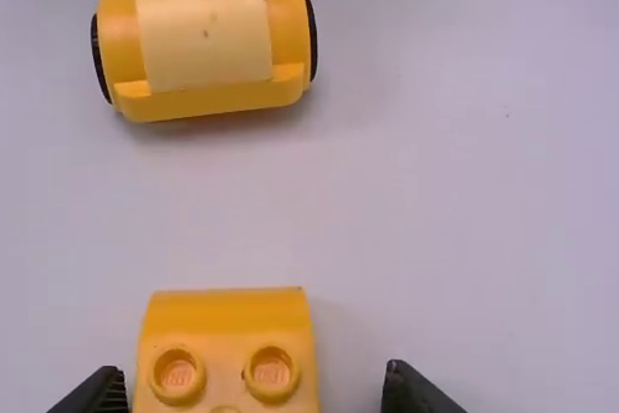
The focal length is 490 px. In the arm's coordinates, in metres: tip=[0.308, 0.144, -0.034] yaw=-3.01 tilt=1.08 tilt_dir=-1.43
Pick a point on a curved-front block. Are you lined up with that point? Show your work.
Curved-front block: pixel (224, 407)
Going straight down, the gripper lands at: (252, 391)
Gap right in the image ~ -0.004 m
Gap up in the image ~ -0.008 m
Image right, in the arm's axes = (cos(yaw), sin(yaw)) = (cos(-3.01), sin(-3.01)) = (-0.991, -0.131)
Image up, in the arm's axes = (-sin(yaw), cos(yaw)) = (0.131, -0.991)
Move = gap right * image right + gap up * image up = -0.004 * (-0.991, -0.131) + (-0.008) * (0.131, -0.991) = (0.003, 0.008) m
Goal = tip + move = (0.308, 0.144) + (0.003, 0.008) = (0.311, 0.152) m
Distance to move = sqrt(0.003**2 + 0.008**2) = 0.009 m
Lined up (within 0.02 m)? 0.009 < 0.02, so yes
